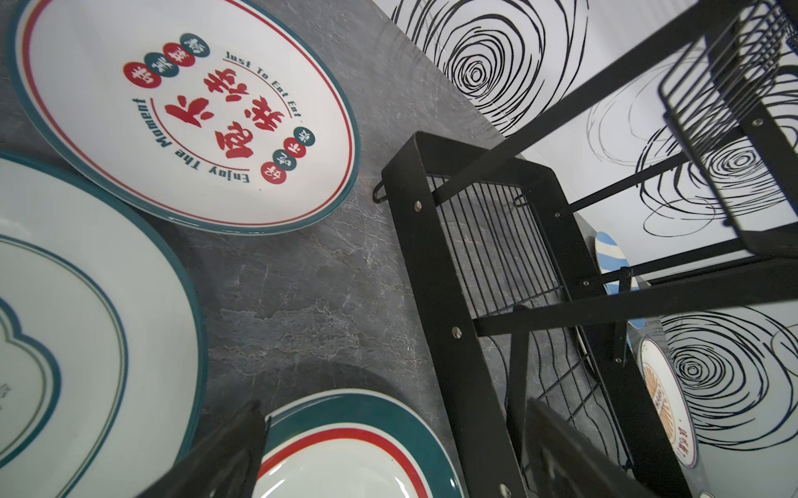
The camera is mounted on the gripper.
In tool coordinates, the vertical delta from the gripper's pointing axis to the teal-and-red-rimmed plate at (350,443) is 10.0 cm down.
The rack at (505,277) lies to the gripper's right.
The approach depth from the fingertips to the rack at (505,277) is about 24.6 cm.
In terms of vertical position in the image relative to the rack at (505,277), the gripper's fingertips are further down.
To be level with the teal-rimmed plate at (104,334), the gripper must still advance 4.4 cm.
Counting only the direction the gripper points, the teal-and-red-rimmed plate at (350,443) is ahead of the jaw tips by 4.7 cm.
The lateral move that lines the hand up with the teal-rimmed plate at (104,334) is 14.6 cm to the left.
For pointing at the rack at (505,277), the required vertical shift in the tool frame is down.
